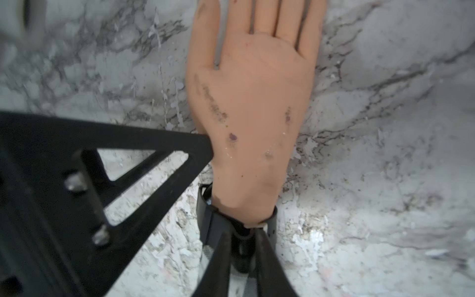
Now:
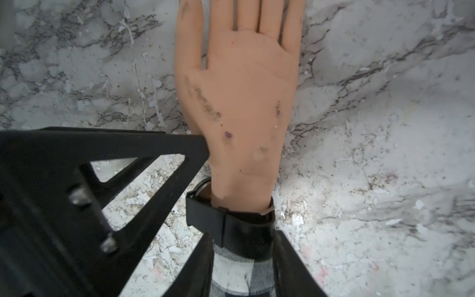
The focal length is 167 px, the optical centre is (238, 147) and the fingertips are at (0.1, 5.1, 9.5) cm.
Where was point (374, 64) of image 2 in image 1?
[415, 67]
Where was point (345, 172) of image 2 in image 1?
[375, 187]
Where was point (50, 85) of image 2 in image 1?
[87, 86]
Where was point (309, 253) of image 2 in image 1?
[328, 275]
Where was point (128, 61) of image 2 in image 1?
[154, 64]
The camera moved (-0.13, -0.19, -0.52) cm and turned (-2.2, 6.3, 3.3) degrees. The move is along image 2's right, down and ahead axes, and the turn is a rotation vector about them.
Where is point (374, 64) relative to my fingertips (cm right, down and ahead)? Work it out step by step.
Match in image 1: (415, 67)
Lens distortion: small
Corrected for the turn = (415, 67) rotated by (2.2, -6.3, -3.3) degrees = (378, 59)
Disparity in y = 59 - 64 = -5 px, too small to triangulate
Estimated depth: about 12.4 cm
Right of the camera: about 10.2 cm
Down from the camera: about -5.7 cm
Offset = (right, down, depth) - fingertips = (10.2, -5.7, 12.4) - (0.1, 5.1, 9.5) = (10.1, -10.8, 2.9) cm
Between the fingers? no
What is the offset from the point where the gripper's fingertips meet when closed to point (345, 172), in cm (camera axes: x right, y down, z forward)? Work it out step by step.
Match in image 1: (375, 187)
Lens distortion: small
Corrected for the turn = (375, 187) rotated by (2.2, -6.3, -3.3) degrees = (348, 171)
Disparity in x = 348 - 345 = 3 px, too small to triangulate
Estimated depth: about 13.7 cm
Right of the camera: about 8.8 cm
Down from the camera: about 1.9 cm
Offset = (right, down, depth) - fingertips = (8.8, 1.9, 13.7) - (0.1, 5.1, 9.5) = (8.7, -3.2, 4.2) cm
Between the fingers? no
